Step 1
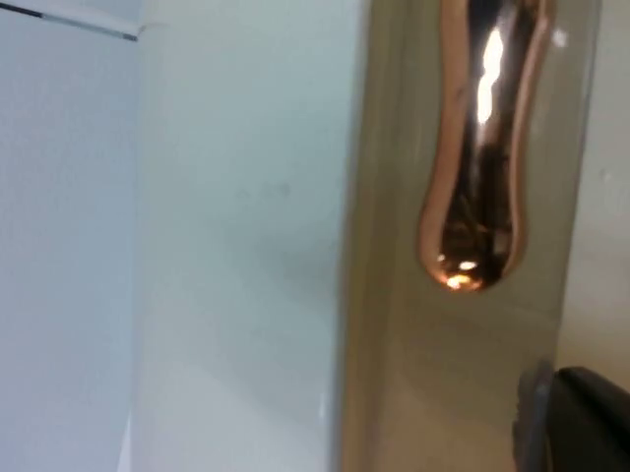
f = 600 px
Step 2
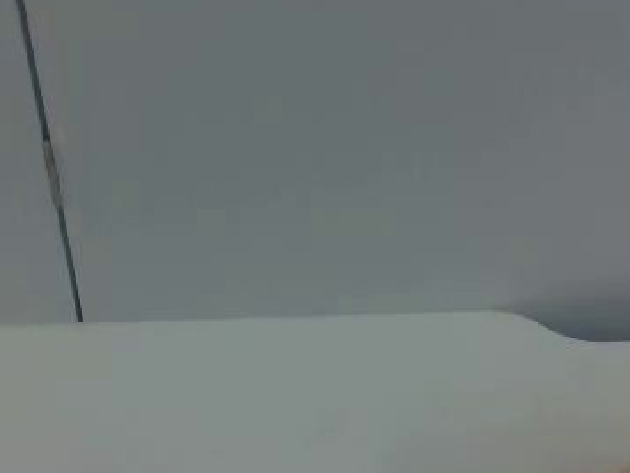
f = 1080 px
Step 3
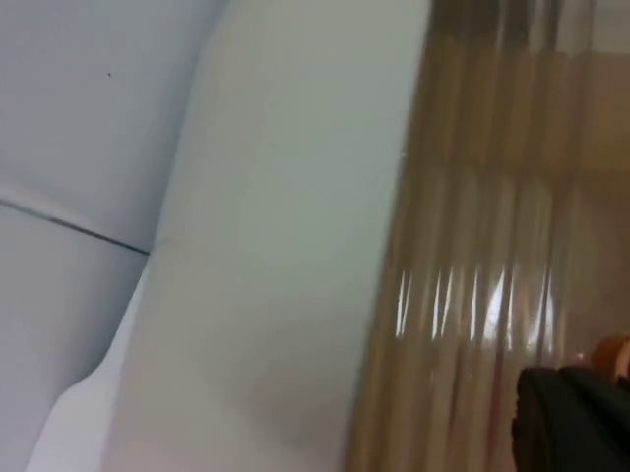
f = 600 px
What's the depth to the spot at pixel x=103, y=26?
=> 428 millimeters
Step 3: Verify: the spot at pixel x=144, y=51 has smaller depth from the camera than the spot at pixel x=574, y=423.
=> no
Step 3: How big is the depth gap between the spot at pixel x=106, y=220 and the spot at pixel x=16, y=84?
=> 102 millimeters
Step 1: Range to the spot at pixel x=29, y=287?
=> 423 millimeters
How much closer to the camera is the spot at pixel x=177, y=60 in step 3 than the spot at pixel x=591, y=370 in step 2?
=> 169 millimeters
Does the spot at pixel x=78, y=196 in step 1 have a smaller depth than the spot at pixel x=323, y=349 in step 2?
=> yes
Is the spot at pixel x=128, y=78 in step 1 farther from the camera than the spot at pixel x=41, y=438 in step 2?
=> no
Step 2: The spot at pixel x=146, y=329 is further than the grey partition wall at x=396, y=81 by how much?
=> 115 millimeters
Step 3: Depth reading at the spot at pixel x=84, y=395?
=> 470 millimeters
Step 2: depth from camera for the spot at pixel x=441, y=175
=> 612 millimeters
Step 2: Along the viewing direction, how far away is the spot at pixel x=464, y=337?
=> 684 millimeters
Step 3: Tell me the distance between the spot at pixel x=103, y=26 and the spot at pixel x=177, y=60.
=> 78 millimeters
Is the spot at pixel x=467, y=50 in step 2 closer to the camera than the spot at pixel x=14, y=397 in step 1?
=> no
